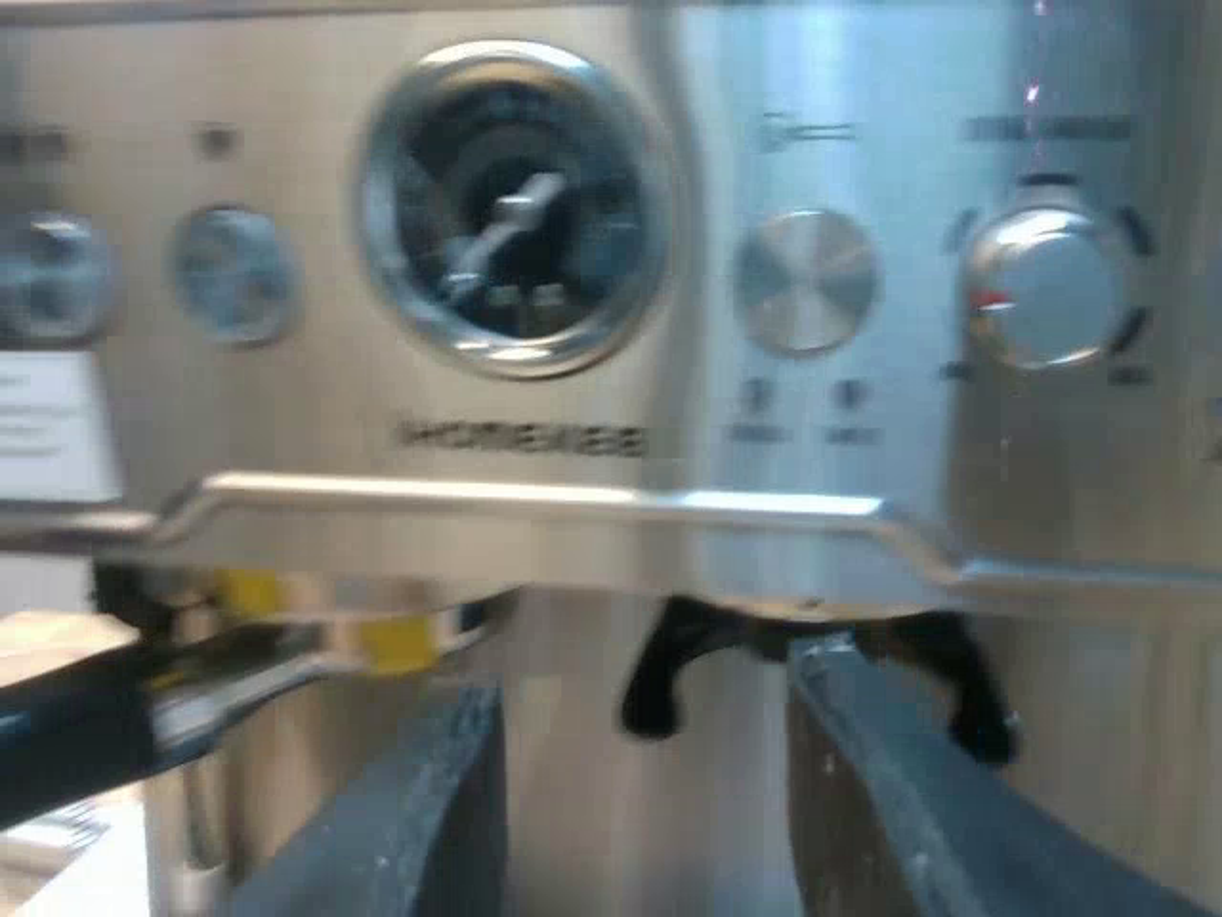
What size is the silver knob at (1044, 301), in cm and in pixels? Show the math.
True size ≈ 2.1 cm
Edges: (1041, 205), (1047, 365)
Size in pixels = √((1047 − 1041)² + (365 − 205)²) = 160 px
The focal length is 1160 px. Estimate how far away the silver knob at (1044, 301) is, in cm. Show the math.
Depth = focal length × true size ÷ size in pixels = 1160 × 2.1 ÷ 160 = 15.2 cm
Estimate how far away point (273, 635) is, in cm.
23.1
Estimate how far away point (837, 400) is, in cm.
16.8
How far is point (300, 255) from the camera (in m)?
0.177
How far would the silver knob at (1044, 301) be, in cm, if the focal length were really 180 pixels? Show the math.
Depth = focal length × true size ÷ size in pixels = 180 × 2.1 ÷ 160 = 2.4 cm
